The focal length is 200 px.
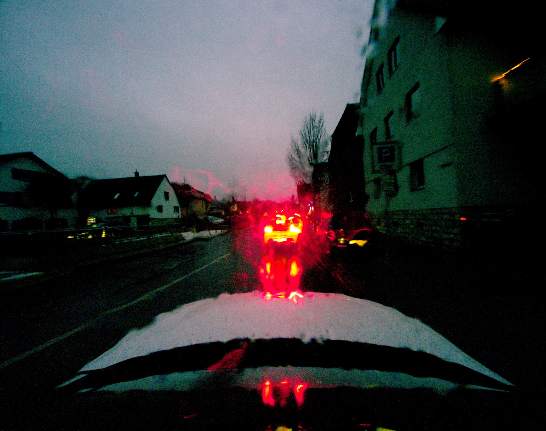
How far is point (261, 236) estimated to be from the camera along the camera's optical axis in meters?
9.53

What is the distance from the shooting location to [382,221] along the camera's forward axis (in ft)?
38.0

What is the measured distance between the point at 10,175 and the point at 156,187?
17207 millimetres

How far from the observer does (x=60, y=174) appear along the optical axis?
67.7ft

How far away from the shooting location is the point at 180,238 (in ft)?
40.9

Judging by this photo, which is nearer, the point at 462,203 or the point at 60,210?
the point at 462,203

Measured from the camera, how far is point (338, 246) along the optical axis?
7.37 metres

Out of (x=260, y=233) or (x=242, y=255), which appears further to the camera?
(x=260, y=233)

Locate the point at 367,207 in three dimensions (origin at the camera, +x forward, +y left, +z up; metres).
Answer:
(13.87, -6.14, 0.45)

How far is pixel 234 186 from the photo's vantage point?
29941 millimetres

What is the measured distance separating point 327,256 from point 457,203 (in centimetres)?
429

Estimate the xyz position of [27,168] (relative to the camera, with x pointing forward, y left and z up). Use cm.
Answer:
(1851, 2255, 406)

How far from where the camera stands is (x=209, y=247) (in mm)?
10684

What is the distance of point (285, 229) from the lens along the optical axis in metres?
9.51

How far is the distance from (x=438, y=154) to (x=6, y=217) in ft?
97.9

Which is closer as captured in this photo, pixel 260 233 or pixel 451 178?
pixel 451 178

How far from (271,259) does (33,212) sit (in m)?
24.0

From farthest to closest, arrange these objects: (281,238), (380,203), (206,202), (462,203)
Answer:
(206,202) → (380,203) → (281,238) → (462,203)

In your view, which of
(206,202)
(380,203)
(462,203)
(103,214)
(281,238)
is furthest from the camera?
(206,202)

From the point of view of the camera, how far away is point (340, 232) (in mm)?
7444

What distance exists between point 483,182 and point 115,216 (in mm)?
41635

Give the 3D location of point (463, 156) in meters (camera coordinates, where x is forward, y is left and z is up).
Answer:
(6.20, -5.67, 1.73)

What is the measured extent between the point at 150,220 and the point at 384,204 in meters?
33.2
